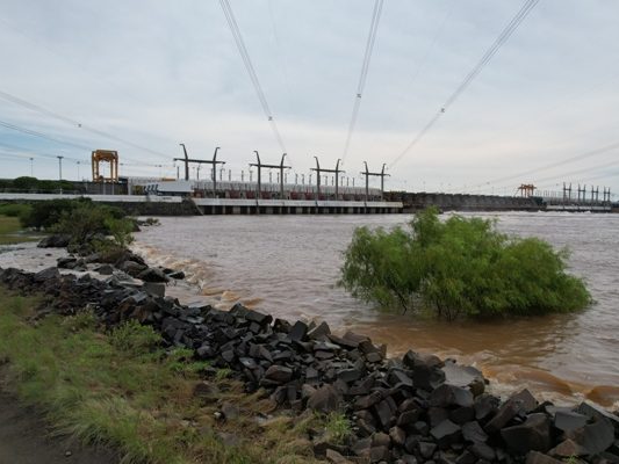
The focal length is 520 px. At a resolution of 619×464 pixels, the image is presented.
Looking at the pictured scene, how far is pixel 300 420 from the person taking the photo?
19.9ft

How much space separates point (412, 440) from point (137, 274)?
1714 cm

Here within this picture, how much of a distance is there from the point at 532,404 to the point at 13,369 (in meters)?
6.63

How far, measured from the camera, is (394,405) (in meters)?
6.35

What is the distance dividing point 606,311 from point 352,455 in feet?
41.4

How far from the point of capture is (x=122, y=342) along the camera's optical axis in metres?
8.93

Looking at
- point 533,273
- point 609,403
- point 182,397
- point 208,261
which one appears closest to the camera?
point 182,397

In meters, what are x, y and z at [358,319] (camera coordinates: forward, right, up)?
(13.95, 1.31, -2.36)

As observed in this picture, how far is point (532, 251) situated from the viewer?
13.7 metres

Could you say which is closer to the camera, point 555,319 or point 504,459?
point 504,459

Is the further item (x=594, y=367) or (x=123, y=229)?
(x=123, y=229)

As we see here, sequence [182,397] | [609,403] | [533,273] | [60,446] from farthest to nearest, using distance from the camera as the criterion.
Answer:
[533,273] > [609,403] > [182,397] > [60,446]

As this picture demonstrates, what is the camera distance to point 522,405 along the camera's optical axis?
606 centimetres

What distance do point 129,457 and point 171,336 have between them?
5.30m

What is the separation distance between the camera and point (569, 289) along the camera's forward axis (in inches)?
572

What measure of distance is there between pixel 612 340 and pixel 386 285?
5619mm

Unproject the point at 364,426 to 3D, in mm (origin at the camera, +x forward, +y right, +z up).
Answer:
(5942, 627, -2229)

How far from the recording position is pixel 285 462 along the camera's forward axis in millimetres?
4616

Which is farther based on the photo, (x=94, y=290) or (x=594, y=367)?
(x=94, y=290)

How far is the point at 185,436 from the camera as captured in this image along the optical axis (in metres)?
4.98

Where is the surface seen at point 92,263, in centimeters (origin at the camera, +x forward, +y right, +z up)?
(2429, -991, -146)

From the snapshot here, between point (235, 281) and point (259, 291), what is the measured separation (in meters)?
2.86

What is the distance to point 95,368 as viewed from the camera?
23.3 ft
